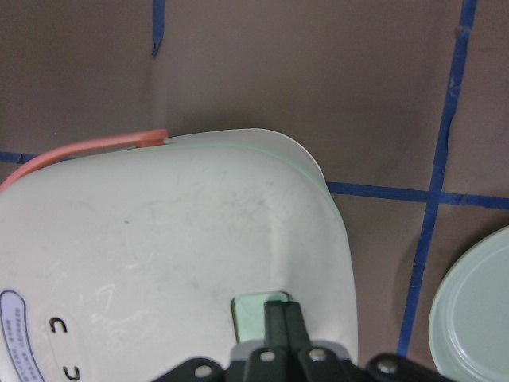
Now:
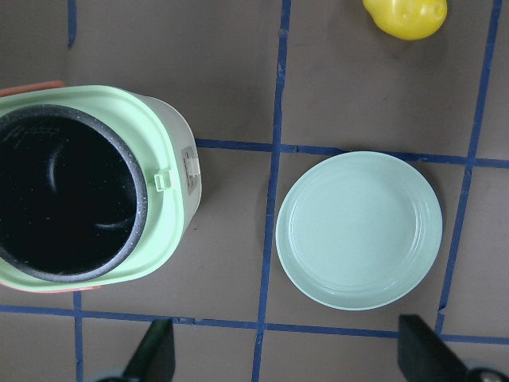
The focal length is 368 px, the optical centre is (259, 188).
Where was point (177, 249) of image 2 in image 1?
hidden
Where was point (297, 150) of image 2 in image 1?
[466, 202]
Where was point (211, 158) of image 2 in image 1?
[338, 208]
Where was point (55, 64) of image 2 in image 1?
[135, 77]
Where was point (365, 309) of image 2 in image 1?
out of view
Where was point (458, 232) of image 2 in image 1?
out of view
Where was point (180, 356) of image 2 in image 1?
out of view
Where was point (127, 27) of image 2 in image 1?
[234, 26]
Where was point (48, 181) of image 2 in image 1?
hidden
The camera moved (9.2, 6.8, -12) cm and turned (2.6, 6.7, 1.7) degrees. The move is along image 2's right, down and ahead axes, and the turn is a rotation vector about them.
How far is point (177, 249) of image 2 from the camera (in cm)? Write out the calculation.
In image 1: hidden, so can't triangulate
Depth ≈ 47.6 cm
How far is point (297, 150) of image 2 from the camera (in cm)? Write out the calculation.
In image 1: (466, 202)
Lens distortion: small
Without the rotation = (466, 202) rotated by (-2.6, -6.7, -1.7) degrees = (414, 212)
Disparity in x = 414 - 297 = 117 px
Pixels from centre = 414 - 259 = 155 px
Depth = (focal length · move right - pixels from centre · move ahead) / disparity = (368 · 9.2 - 155 · (-12)) / 117 = (3385.6 - (-1860)) / 117 = 5245.6 / 117 = 44.8 cm
